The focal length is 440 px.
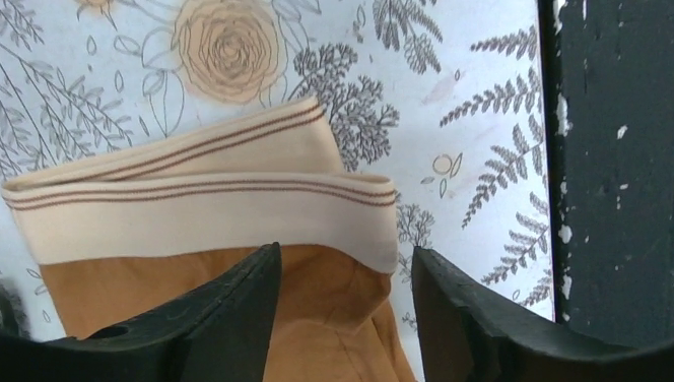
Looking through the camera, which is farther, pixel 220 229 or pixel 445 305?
pixel 220 229

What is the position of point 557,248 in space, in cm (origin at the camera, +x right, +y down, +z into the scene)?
(9.0, 2.3, 17.4)

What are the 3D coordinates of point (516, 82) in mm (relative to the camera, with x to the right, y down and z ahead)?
(63, -38, 153)

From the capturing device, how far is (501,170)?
6.52 inches

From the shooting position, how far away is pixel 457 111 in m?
0.160

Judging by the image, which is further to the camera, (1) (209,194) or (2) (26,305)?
(2) (26,305)

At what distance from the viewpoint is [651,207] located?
162mm

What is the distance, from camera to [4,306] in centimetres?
21.2

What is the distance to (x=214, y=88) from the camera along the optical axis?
169 millimetres

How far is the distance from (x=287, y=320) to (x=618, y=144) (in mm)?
147

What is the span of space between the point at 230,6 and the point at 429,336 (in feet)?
0.422

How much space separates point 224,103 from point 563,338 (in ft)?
0.463

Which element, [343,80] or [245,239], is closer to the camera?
[343,80]

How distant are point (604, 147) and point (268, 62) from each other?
12.7cm

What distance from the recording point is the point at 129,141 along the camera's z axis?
18.2 cm

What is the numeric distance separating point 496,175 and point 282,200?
0.275 ft

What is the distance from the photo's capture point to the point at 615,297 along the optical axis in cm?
17.8

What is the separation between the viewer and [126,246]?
0.189m

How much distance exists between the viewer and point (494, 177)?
0.167 meters

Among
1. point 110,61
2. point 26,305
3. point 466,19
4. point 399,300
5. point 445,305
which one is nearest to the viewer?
point 445,305

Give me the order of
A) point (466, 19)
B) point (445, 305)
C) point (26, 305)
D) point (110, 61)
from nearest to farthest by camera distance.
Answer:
point (445, 305)
point (466, 19)
point (110, 61)
point (26, 305)

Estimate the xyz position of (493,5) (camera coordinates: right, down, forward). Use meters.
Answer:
(0.052, -0.062, 0.145)

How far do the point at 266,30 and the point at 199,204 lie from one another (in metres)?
0.073
